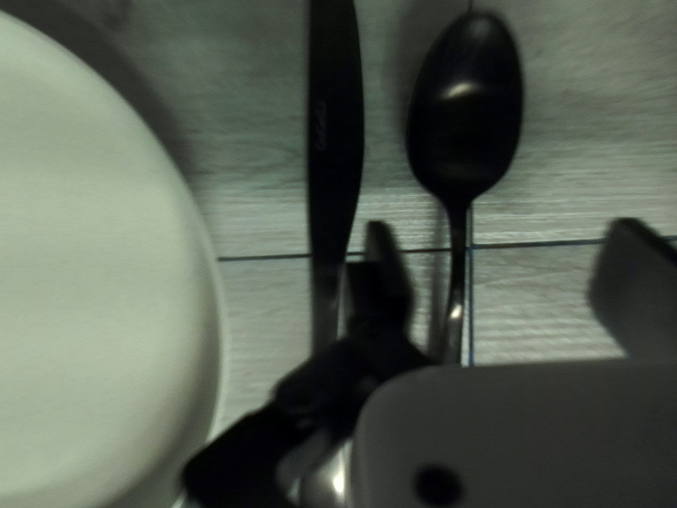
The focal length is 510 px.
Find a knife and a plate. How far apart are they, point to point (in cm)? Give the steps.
Knife: pixel (335, 123), depth: about 19.3 cm
Plate: pixel (37, 282), depth: about 21.5 cm
Gap across the image: about 13.9 cm
Depth gap = 21.5 - 19.3 = 2.2 cm
Distance = sqrt(gap across the image^2 + depth gap^2) = sqrt(13.9^2 + 2.2^2) = 14.1 cm
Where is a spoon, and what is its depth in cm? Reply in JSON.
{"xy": [465, 103], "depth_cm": 17.4}
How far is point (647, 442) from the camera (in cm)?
7.1
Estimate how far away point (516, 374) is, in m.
0.083
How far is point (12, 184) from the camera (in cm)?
20.8
